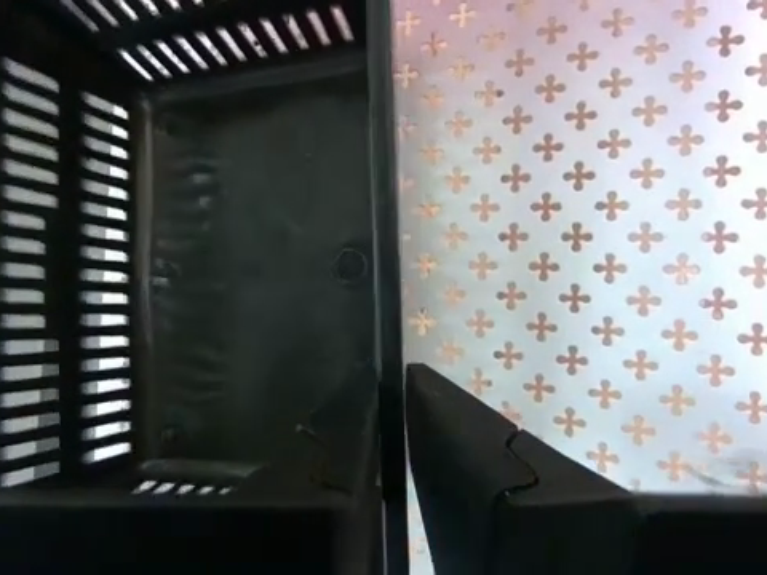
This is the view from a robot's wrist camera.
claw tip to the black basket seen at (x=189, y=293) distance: 8.9 centimeters
